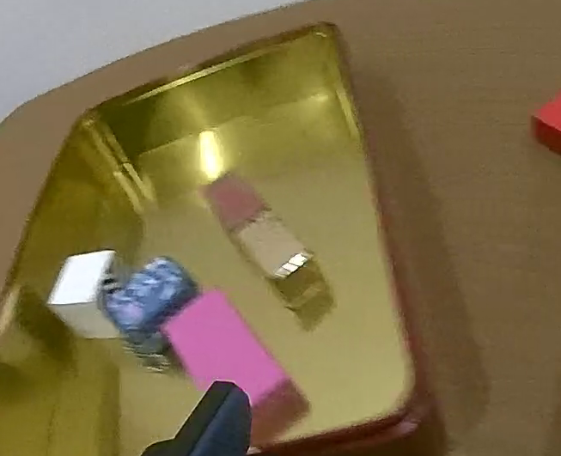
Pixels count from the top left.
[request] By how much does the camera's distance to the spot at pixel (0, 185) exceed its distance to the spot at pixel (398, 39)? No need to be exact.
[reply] 4 in
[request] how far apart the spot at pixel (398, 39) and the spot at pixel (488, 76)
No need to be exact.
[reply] 3 in
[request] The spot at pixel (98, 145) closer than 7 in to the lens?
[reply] no
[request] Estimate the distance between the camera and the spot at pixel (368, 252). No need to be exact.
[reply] 9 in
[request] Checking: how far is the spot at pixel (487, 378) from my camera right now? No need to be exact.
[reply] 7 in
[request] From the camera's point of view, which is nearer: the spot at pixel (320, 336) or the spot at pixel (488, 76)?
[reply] the spot at pixel (320, 336)
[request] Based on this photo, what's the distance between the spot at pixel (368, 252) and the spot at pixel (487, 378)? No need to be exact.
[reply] 3 in
